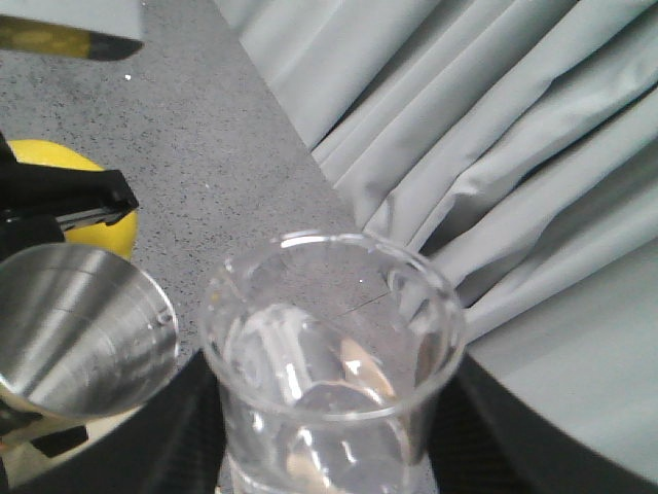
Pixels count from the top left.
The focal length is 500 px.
Q1. What is the depth value of the surface at (302, 208) in mm?
A1. 530 mm

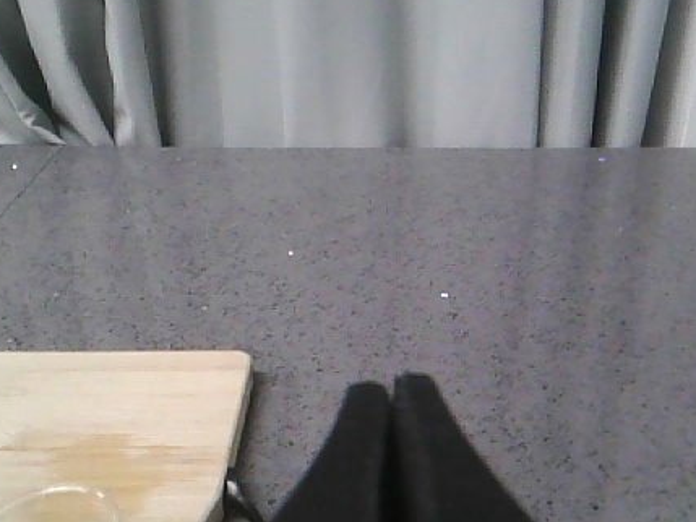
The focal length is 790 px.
Q2. What is the depth value of the surface at (508, 2) in mm?
A2. 651 mm

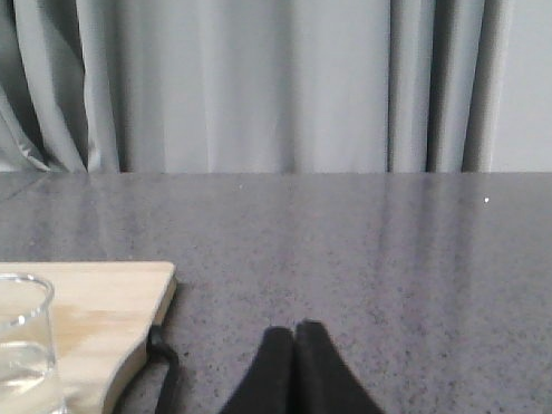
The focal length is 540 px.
Q3. What is the depth value of the surface at (426, 276) in mm?
A3. 406 mm

